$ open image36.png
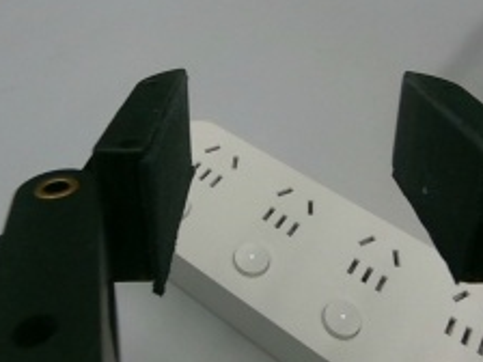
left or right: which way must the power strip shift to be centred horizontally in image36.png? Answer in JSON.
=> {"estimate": "left"}
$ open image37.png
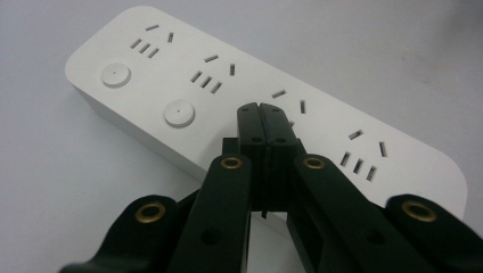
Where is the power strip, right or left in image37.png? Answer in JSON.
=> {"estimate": "left"}
